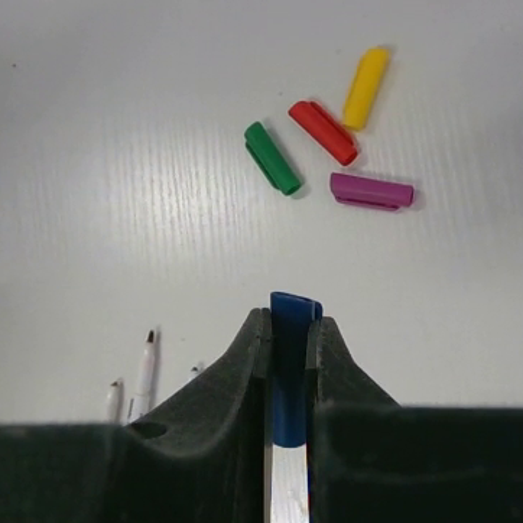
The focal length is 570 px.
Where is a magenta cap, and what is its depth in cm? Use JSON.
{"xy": [350, 189], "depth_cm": 28.4}
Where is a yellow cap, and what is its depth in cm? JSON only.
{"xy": [373, 64], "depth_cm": 28.7}
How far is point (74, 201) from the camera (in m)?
0.339
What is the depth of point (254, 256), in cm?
30.5
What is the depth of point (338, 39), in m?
0.301
